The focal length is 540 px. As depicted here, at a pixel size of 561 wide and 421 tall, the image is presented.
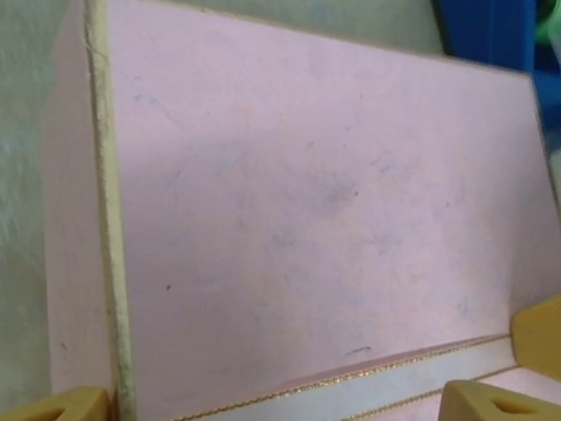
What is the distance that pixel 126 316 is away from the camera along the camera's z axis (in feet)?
0.31

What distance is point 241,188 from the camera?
0.11 metres

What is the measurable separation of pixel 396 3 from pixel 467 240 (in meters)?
0.28

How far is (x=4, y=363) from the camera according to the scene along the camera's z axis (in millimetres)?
197

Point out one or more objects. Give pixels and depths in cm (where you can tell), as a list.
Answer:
- tape dispenser (506, 17): 35.4 cm
- ribbon band (320, 402)

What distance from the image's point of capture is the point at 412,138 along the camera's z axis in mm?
146

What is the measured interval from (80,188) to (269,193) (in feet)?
0.13

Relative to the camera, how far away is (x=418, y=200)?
0.14m

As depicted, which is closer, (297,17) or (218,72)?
(218,72)

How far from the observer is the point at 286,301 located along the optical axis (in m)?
0.11

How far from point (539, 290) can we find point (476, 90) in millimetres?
64

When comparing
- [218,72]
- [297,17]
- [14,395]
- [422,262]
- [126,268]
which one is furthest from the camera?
[297,17]

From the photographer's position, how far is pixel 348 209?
0.420ft

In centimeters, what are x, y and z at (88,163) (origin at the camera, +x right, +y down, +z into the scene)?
(-3.7, -0.9, 10.2)

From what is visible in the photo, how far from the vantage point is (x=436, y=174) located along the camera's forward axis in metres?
0.15

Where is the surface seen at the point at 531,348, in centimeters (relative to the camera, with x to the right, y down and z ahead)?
(6.9, 3.8, 14.8)

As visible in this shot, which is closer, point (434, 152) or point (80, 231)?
point (80, 231)

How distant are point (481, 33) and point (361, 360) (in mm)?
317
